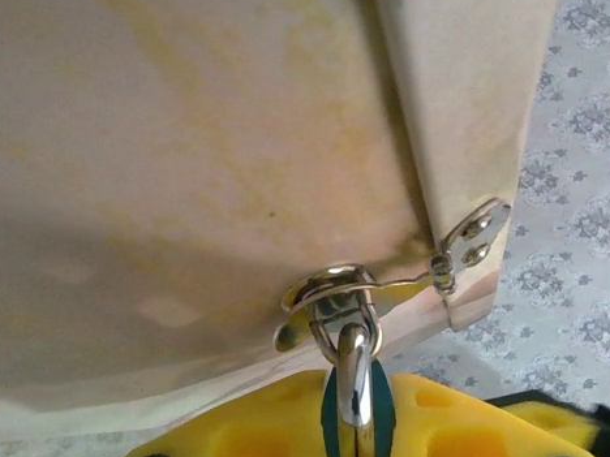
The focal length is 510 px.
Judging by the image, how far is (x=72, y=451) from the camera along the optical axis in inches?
7.93

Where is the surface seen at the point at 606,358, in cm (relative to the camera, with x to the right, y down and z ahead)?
(33.4, 14.5, 54.0)

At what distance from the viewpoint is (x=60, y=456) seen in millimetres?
196

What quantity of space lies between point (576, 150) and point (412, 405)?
55.7 cm

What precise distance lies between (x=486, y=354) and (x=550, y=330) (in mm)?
77

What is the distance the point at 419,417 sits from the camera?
0.237 ft

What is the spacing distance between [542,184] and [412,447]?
21.87 inches

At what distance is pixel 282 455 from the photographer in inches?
2.67

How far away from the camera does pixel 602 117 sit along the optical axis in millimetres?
531

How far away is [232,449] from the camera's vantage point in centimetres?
7.3

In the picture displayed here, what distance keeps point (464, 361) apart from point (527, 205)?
0.641 feet

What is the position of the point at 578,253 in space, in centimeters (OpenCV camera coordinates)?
(30.4, 2.8, 54.5)

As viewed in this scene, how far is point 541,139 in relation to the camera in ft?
1.809

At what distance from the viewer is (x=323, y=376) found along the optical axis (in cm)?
8.8

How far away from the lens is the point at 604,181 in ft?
1.750

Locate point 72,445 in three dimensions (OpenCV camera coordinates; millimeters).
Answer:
(-87, 81, 201)

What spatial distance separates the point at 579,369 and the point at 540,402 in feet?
1.493
